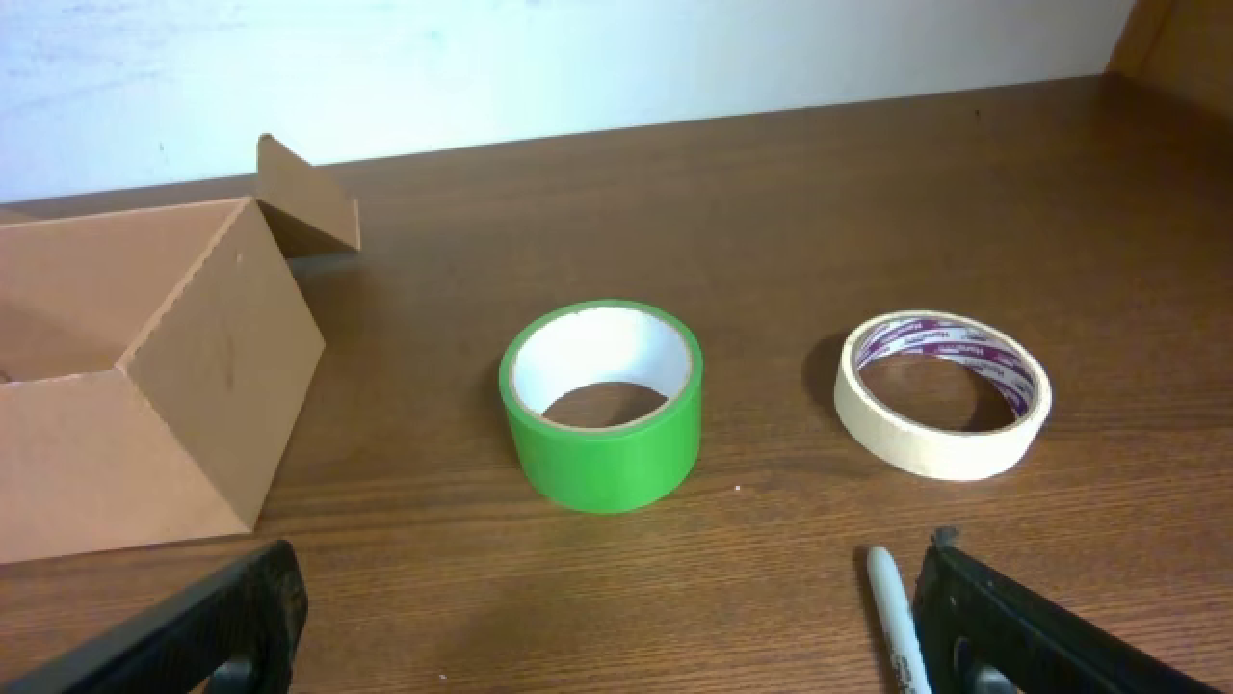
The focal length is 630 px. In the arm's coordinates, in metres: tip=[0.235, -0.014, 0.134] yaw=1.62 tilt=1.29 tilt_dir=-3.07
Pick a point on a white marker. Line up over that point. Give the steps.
White marker: pixel (896, 621)
Where the gripper would land: below the image
Error right in the image ≈ 0.093 m
Error up in the image ≈ 0.057 m
Image right, in the arm's axes = (cos(yaw), sin(yaw)) = (cos(1.62), sin(1.62)) = (-0.049, 0.999)
Image up, in the arm's axes = (-sin(yaw), cos(yaw)) = (-0.999, -0.049)
Move = error right * image right + error up * image up = 0.093 * (-0.049, 0.999) + 0.057 * (-0.999, -0.049) = (-0.061, 0.090) m
New position = tip + move = (0.235, -0.014) + (-0.061, 0.090) = (0.174, 0.076) m
Length of the move = sqrt((-0.061)^2 + 0.090^2) = 0.109 m
Lined up before the move (within 0.02 m)? 0.109 >= 0.02, so no
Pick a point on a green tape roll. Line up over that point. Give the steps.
Green tape roll: pixel (602, 401)
Where the gripper would land: below the image
Error right in the image ≈ -0.017 m
Error up in the image ≈ 0.179 m
Image right, in the arm's axes = (cos(yaw), sin(yaw)) = (cos(1.62), sin(1.62)) = (-0.049, 0.999)
Image up, in the arm's axes = (-sin(yaw), cos(yaw)) = (-0.999, -0.049)
Move = error right * image right + error up * image up = -0.017 * (-0.049, 0.999) + 0.179 * (-0.999, -0.049) = (-0.178, -0.026) m
New position = tip + move = (0.235, -0.014) + (-0.178, -0.026) = (0.057, -0.040) m
Length of the move = sqrt((-0.178)^2 + (-0.026)^2) = 0.180 m
Lined up before the move (within 0.02 m)? 0.180 >= 0.02, so no
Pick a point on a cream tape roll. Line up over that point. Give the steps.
Cream tape roll: pixel (946, 394)
Where the gripper would land: below the image
Error right in the image ≈ 0.157 m
Error up in the image ≈ 0.173 m
Image right, in the arm's axes = (cos(yaw), sin(yaw)) = (cos(1.62), sin(1.62)) = (-0.049, 0.999)
Image up, in the arm's axes = (-sin(yaw), cos(yaw)) = (-0.999, -0.049)
Move = error right * image right + error up * image up = 0.157 * (-0.049, 0.999) + 0.173 * (-0.999, -0.049) = (-0.181, 0.148) m
New position = tip + move = (0.235, -0.014) + (-0.181, 0.148) = (0.054, 0.134) m
Length of the move = sqrt((-0.181)^2 + 0.148^2) = 0.234 m
Lined up before the move (within 0.02 m)? 0.234 >= 0.02, so no
